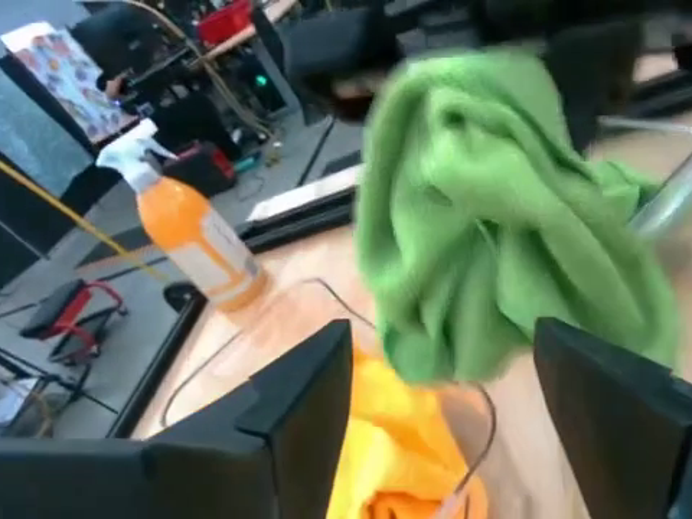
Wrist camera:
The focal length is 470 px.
The tool-frame vertical offset from the gripper line to the cloth at (512, 247) comes out to 17 mm up.
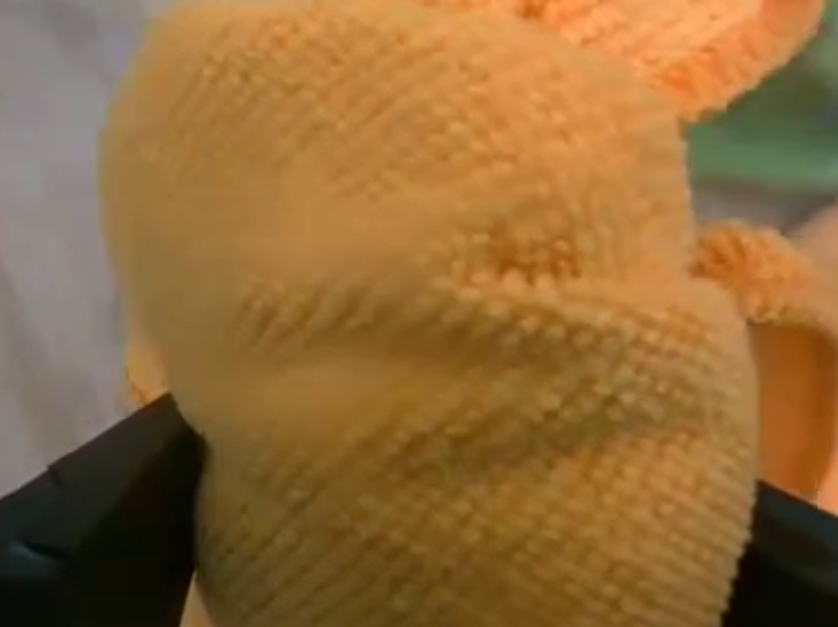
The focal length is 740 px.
The tool-frame vertical offset from the gripper line to the bunched orange towel at (458, 329) comes out to 30 mm up.
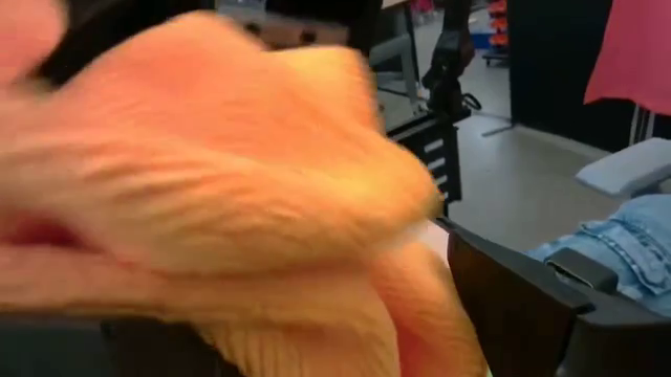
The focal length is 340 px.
The tool-frame vertical offset from the gripper line to the orange towel at (210, 199) comes out to 36 mm up.
